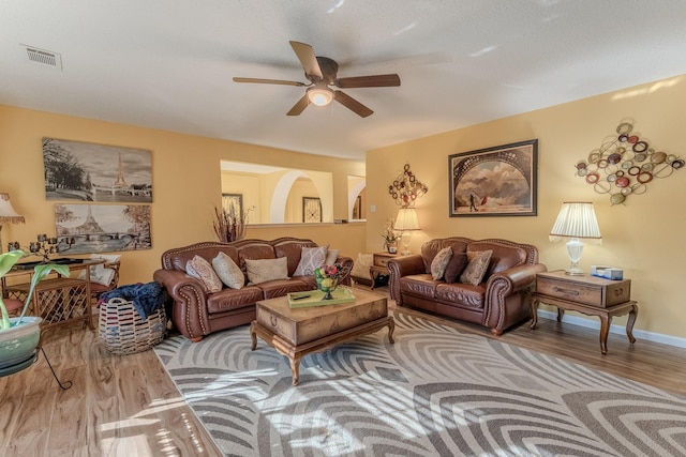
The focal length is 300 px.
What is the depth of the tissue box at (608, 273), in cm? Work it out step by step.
Edges: (590, 270), (623, 275)
Actual span ≈ 32.1 cm
Apparent span = √((623 − 590)² + (275 − 270)²) = 33 px
Depth = focal length × actual span ÷ apparent span = 300 × 32.1 ÷ 33 = 291.8 cm
